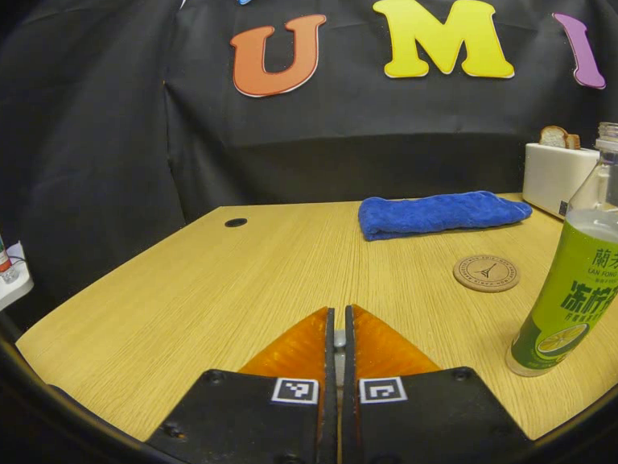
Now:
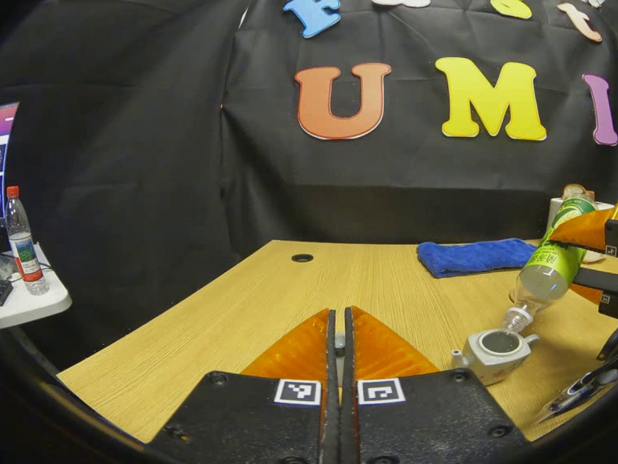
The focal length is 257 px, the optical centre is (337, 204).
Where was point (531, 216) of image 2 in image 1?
[504, 164]
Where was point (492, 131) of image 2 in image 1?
[446, 69]
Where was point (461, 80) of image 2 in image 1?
[404, 19]
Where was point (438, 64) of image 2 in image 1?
[376, 6]
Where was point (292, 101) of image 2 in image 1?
[228, 65]
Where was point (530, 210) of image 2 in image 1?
[502, 158]
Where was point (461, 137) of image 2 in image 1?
[408, 77]
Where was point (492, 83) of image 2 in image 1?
[442, 20]
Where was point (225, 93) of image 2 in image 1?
[167, 69]
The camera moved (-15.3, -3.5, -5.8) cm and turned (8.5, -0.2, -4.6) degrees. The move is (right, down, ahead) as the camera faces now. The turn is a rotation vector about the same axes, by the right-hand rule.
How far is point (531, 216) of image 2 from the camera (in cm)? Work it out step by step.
Same point in image 1: (504, 164)
Lens distortion: too large to triangulate
Estimated depth ≈ 61.5 cm
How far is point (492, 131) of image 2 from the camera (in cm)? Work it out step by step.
Same point in image 1: (446, 69)
Lens distortion: too large to triangulate
Estimated depth ≈ 61.9 cm
